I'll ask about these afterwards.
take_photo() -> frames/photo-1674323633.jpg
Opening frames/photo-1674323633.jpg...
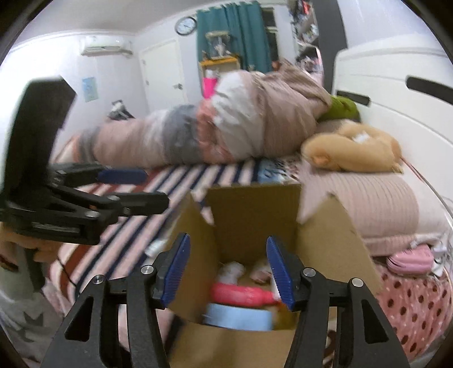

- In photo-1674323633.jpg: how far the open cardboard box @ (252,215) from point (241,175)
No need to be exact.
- roughly 0.37 m
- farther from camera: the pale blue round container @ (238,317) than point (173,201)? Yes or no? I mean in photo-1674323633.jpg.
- no
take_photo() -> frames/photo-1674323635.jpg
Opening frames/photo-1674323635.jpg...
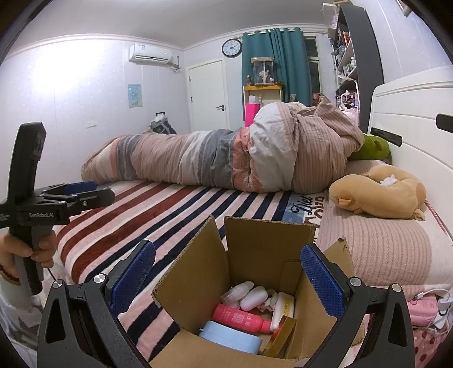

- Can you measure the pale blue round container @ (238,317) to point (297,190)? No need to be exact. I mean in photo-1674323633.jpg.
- roughly 0.17 m
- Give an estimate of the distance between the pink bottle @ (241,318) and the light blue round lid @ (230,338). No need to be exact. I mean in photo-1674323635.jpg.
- roughly 0.07 m
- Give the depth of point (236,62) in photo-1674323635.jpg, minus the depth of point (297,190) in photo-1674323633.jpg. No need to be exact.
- 2.33 m
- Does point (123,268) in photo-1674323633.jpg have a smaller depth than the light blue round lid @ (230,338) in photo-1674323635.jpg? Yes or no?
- no
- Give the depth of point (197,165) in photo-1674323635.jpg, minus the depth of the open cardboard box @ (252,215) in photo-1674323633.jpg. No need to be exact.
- 0.49 m
